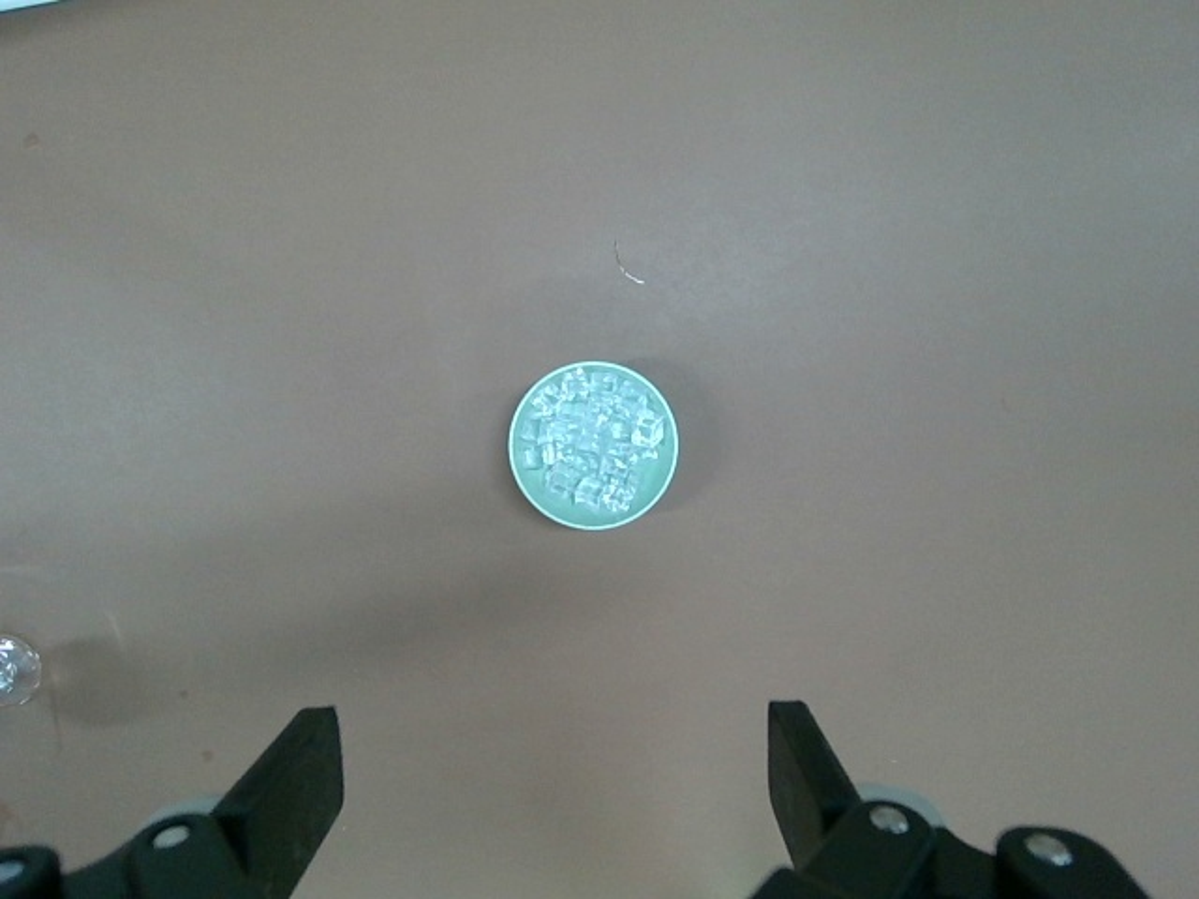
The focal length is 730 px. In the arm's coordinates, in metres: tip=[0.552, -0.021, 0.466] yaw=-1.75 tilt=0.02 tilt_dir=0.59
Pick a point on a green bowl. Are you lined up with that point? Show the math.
Green bowl: pixel (589, 515)
Going straight down, the gripper lands at: (591, 469)
Offset right in the image ≈ -0.002 m
Offset up in the image ≈ -0.037 m
Image right, in the arm's axes = (cos(yaw), sin(yaw)) = (cos(-1.75), sin(-1.75)) = (-0.178, -0.984)
Image up, in the arm's axes = (-sin(yaw), cos(yaw)) = (0.984, -0.178)
Move = offset right × image right + offset up × image up = -0.002 × (-0.178, -0.984) + (-0.037) × (0.984, -0.178) = (-0.036, 0.009) m
Target = tip + move = (0.552, -0.021) + (-0.036, 0.009) = (0.516, -0.012) m
Distance to move = √((-0.036)² + 0.009²) = 0.037 m
Lined up (within 0.02 m)? 0.037 ≥ 0.02, so no
